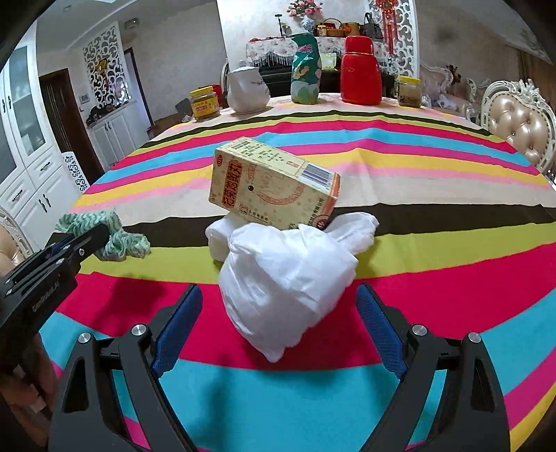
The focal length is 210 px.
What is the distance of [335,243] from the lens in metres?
0.106

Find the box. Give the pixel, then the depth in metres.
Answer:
(274,187), 0.152 metres

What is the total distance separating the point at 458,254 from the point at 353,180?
5.89 inches

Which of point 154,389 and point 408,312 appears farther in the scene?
point 408,312

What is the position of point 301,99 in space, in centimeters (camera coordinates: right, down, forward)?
(6.5, -39.4, 56.4)

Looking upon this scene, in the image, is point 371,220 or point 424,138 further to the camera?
point 424,138

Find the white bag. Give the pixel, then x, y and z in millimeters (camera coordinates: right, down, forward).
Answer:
(285, 278), at (2, 21, 89)

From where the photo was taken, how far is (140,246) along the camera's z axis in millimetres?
145

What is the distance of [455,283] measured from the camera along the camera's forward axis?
0.131 meters

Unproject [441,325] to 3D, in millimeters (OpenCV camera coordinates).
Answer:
(118, 70, 111)

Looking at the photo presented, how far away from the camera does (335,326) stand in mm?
131

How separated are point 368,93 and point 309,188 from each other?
0.588 meters

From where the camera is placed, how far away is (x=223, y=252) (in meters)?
0.173

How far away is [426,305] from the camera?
12.6 cm

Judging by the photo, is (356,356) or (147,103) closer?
(356,356)

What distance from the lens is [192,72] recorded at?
2571mm

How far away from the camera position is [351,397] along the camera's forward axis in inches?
3.68

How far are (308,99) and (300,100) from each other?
2.7 centimetres

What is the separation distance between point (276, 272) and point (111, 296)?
0.194 m
